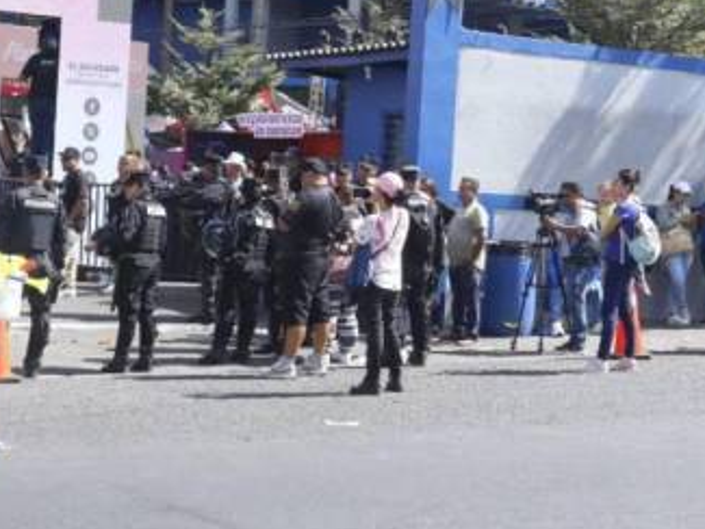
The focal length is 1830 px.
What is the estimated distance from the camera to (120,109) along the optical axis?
86.6 ft

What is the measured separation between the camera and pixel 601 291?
17.1m

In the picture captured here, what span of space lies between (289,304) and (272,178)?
2961mm

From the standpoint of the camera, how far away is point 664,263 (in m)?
19.4

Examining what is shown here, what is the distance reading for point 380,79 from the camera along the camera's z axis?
25730mm

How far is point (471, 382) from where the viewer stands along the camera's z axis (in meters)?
14.6

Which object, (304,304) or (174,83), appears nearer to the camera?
(304,304)

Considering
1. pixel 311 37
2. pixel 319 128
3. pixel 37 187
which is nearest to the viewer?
pixel 37 187

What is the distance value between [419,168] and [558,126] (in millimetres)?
2004

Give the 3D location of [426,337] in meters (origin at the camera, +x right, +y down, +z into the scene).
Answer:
(0.63, 0.61, 15.67)

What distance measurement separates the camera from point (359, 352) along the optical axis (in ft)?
53.9

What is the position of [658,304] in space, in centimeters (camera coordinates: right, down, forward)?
(330, 43, 1981)

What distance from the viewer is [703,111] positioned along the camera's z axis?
21.6 m

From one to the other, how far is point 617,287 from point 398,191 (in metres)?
2.53

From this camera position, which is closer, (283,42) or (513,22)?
(513,22)

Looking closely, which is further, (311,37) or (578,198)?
(311,37)

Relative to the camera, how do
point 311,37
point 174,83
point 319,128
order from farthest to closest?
point 311,37 → point 174,83 → point 319,128

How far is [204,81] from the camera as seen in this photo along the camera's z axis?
40.2 meters

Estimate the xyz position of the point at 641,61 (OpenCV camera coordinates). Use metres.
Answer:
(3.36, -2.36, 21.22)

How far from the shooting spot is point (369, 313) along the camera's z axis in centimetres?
1374

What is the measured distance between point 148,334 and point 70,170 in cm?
302

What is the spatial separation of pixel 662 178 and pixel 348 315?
6.57m

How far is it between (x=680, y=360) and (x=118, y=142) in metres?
11.9
